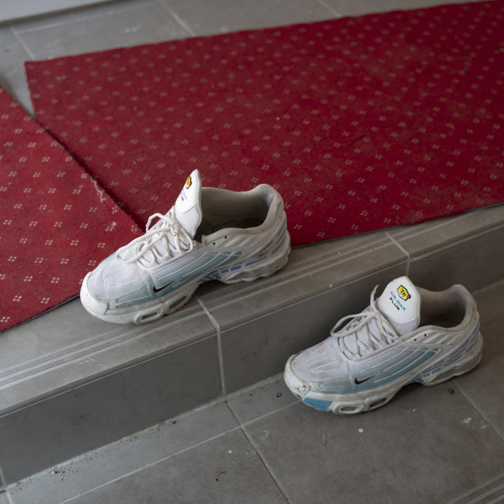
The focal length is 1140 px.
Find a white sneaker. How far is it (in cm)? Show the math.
Position in the image: (189, 252)
Endpoints: (84, 304), (281, 208)
Span in the image = sqrt((281 - 84)^2 + (304 - 208)^2) = 219 px
Actual span: about 28.4 cm
Depth = focal length * actual span / span in the image = 1140 * 28.4 / 219 = 147.8 cm
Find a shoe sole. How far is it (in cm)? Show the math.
Position in the image: (180, 292)
Endpoints: (90, 313), (285, 263)
Span in the image = sqrt((285 - 90)^2 + (313 - 263)^2) = 201 px
Actual span: about 26.3 cm
Depth = focal length * actual span / span in the image = 1140 * 26.3 / 201 = 149.2 cm
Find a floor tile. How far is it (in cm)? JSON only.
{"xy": [467, 224], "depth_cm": 166.0}
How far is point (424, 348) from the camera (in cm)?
152.3
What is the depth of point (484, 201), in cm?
169.0
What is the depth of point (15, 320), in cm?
148.0
